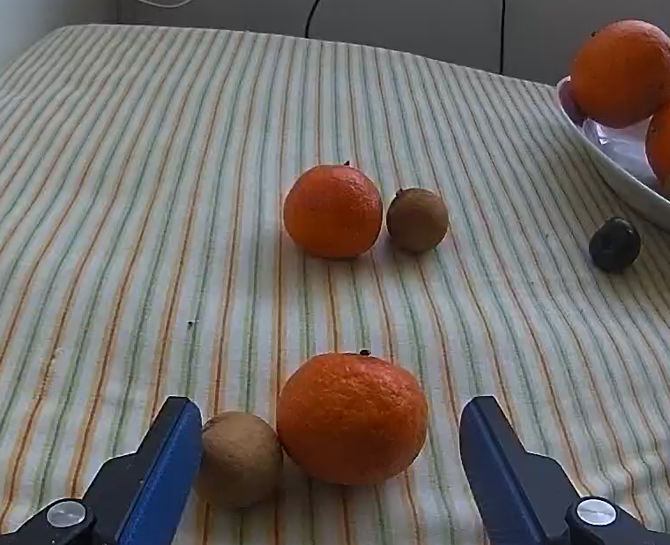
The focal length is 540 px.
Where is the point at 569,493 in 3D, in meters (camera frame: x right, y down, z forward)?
(0.039, 0.036, 0.078)

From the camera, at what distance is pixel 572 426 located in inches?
6.49

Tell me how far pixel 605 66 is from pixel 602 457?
0.214 meters

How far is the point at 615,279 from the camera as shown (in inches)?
8.97

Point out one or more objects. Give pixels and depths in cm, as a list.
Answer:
- brown kiwi (239, 458): 12.3 cm
- mandarin (352, 418): 12.5 cm

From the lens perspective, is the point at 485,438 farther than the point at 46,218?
No

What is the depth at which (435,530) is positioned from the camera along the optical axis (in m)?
0.133

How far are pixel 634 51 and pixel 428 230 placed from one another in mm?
170

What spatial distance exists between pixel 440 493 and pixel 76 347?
121mm

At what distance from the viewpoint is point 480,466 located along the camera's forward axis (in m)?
0.098

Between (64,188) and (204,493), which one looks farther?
(64,188)

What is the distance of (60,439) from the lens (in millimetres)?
136

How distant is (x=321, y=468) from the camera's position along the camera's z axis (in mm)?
128

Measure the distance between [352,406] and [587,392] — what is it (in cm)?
10.0

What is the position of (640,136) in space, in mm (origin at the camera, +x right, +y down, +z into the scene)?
(212, -94, 325)

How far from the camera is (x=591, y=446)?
0.159 meters

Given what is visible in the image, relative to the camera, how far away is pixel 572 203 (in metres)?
0.266

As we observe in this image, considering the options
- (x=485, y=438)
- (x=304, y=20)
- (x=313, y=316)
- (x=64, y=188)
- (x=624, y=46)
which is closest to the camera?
(x=485, y=438)
